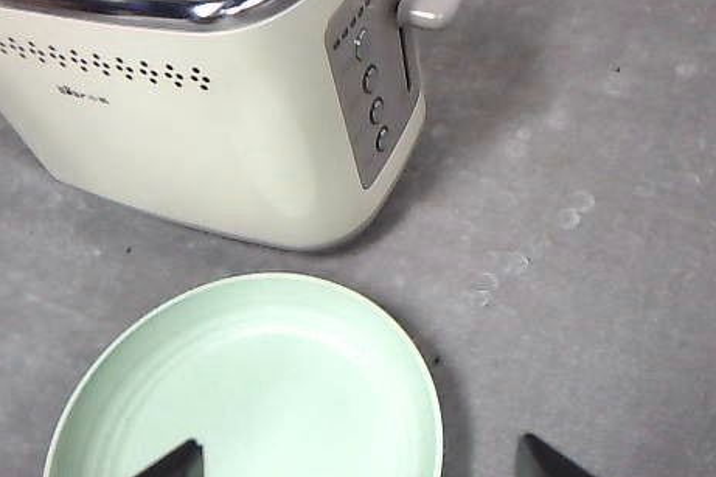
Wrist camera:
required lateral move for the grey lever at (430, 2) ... right
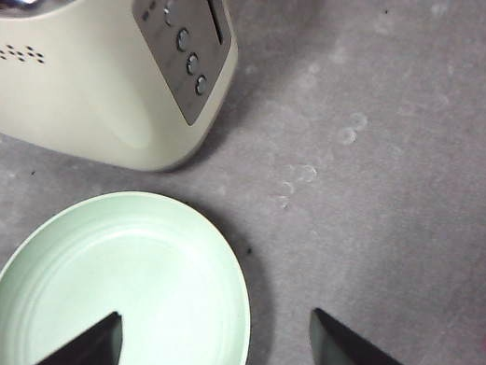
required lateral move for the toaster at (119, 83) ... left
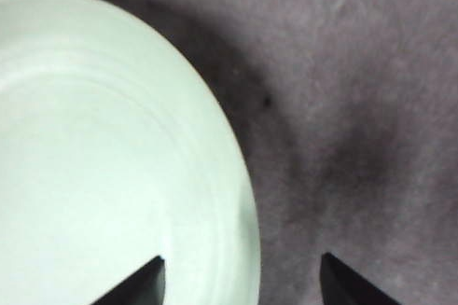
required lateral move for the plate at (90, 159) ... left
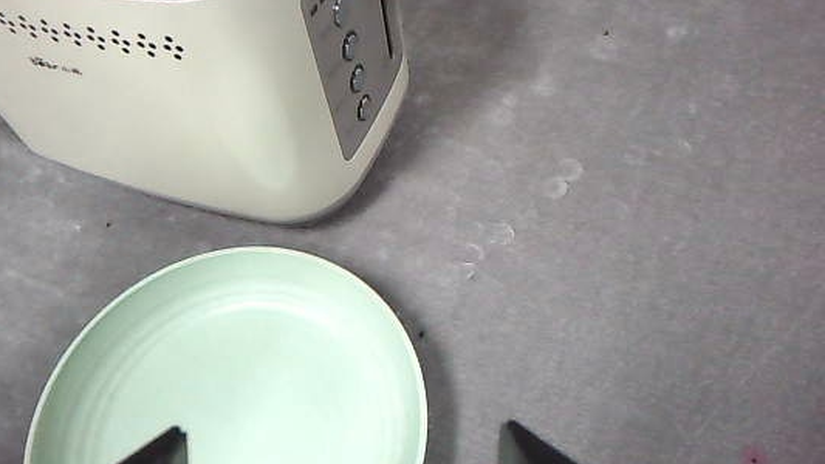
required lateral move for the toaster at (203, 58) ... left
